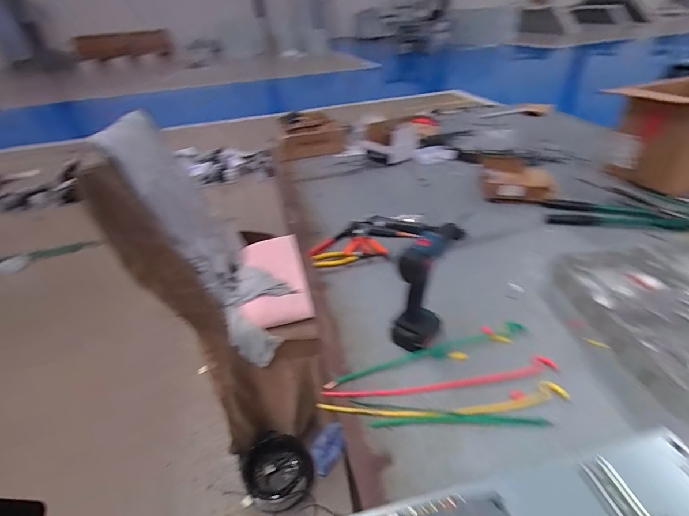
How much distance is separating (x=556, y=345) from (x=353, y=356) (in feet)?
1.20

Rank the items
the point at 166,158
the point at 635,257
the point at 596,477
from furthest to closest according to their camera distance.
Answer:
1. the point at 166,158
2. the point at 635,257
3. the point at 596,477

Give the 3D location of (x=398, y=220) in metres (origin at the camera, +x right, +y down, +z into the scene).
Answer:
(0.148, -0.101, 1.003)

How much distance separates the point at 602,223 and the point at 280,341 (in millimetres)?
894

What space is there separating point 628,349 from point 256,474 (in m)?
1.00

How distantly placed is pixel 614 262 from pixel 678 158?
0.53 metres

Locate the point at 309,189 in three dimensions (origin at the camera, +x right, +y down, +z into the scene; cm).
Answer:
(-11.6, -23.2, 123.9)

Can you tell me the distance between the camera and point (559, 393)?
0.58 meters

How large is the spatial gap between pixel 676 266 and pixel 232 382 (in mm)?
1082

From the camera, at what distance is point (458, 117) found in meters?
1.92

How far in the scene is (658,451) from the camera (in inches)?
19.31

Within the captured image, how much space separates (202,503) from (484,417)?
90.6 cm

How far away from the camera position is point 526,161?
1265 mm

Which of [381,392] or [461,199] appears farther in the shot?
[461,199]

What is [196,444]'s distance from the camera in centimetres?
118.6

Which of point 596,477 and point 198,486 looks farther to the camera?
point 198,486

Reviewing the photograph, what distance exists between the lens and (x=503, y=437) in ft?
1.73

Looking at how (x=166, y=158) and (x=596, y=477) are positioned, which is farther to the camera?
(x=166, y=158)

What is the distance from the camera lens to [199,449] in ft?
3.87

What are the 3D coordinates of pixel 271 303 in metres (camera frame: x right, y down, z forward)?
(-0.199, 0.123, 1.000)

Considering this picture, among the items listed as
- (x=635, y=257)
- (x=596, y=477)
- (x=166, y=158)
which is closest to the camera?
(x=596, y=477)

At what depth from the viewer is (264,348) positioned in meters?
0.95

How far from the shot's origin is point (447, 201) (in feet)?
3.89
